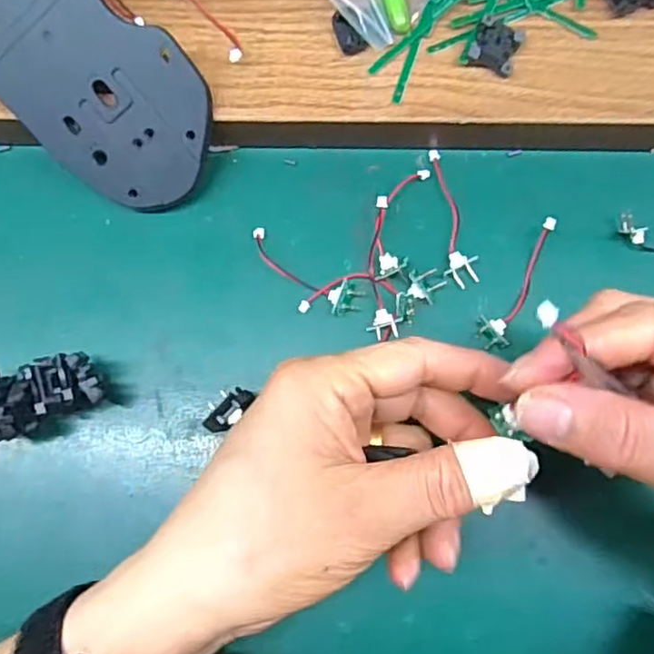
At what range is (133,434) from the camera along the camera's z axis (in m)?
0.281

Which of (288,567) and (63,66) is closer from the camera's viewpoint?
(288,567)

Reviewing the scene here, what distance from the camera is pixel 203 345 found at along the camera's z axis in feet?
0.938

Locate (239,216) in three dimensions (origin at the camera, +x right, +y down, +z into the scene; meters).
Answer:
(-0.040, -0.052, 0.296)

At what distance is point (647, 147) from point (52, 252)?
0.277 metres

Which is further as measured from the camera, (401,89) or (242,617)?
(401,89)

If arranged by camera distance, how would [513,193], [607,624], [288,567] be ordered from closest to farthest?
[288,567]
[607,624]
[513,193]

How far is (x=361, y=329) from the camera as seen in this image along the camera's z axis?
0.924ft

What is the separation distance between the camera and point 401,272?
280 mm

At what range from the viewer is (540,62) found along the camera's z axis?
0.276 metres

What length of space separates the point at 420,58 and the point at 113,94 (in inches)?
5.33

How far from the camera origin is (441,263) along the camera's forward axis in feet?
0.932

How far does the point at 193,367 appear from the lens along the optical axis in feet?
0.936

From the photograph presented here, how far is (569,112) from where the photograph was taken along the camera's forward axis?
271 mm

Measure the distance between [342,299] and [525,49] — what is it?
0.453 feet

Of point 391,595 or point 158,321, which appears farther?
point 158,321

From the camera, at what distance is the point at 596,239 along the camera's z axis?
0.284 meters

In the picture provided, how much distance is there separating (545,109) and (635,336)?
134 mm

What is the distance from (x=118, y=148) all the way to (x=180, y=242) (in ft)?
0.160

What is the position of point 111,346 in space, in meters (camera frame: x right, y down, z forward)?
(-0.097, 0.008, 0.291)

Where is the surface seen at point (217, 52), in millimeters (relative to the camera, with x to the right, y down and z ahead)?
(-50, -126, 287)

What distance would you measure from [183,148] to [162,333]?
0.272 feet

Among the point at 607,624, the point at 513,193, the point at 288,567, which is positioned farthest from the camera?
the point at 513,193
